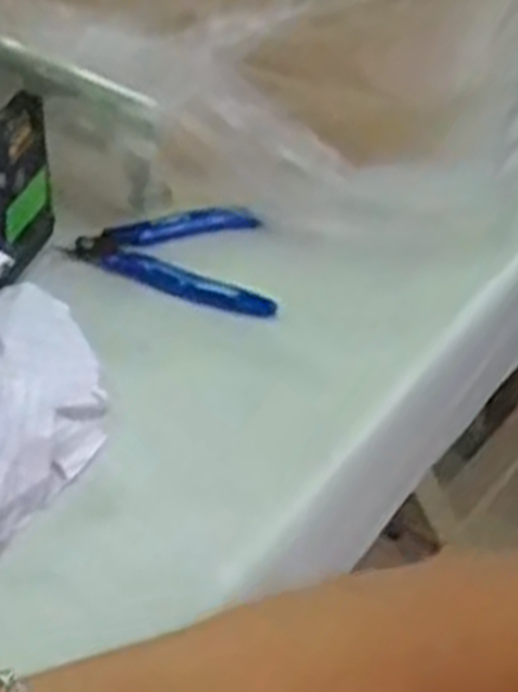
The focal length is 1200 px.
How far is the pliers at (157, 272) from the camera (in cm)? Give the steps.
Opposite edges: (65, 251), (278, 304)
True size across the line of sight ~ 12.3 cm
Apparent size = sqrt((278 - 65)**2 + (304 - 251)**2) = 219 px
Depth = focal length * true size / apparent size = 1200 * 12.3 / 219 = 67.4 cm
